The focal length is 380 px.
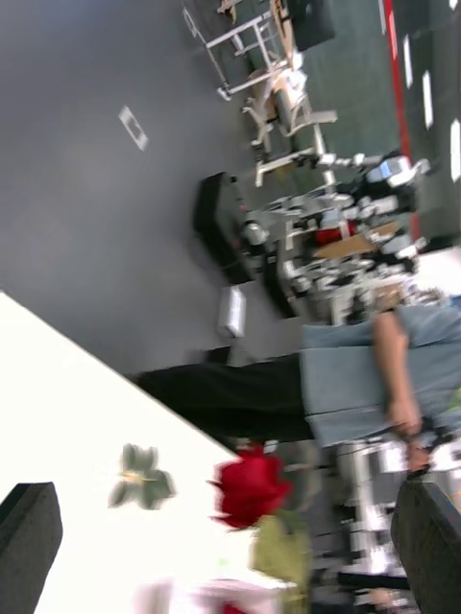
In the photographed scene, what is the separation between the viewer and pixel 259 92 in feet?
14.070

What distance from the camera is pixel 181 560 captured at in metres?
0.616

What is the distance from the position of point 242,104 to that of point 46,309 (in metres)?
3.869

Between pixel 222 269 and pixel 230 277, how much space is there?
4.50 inches

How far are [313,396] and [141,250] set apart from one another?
4.166ft

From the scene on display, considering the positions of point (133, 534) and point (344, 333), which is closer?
point (133, 534)

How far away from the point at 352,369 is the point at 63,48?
1.905 m

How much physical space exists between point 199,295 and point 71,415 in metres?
1.990

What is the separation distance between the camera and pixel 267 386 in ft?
3.791

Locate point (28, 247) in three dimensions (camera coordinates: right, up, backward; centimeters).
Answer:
(-72.2, 21.4, -135.1)

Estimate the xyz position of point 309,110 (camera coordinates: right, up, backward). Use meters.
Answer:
(0.993, 2.407, -4.572)

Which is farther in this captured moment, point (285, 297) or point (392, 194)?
point (285, 297)

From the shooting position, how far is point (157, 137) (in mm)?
2373

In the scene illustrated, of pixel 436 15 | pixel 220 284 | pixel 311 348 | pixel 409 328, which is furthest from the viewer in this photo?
pixel 436 15

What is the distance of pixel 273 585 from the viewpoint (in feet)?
2.091

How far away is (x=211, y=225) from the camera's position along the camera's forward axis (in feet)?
8.390

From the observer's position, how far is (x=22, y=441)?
0.414m

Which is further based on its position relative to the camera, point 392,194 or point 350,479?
point 350,479

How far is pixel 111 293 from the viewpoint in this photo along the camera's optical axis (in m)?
1.704

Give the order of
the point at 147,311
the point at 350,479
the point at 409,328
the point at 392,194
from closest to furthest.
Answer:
1. the point at 409,328
2. the point at 147,311
3. the point at 392,194
4. the point at 350,479

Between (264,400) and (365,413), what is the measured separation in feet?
0.955

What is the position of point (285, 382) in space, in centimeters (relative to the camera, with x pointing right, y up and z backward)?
(17.2, -22.6, -113.4)

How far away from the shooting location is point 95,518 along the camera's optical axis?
481 mm
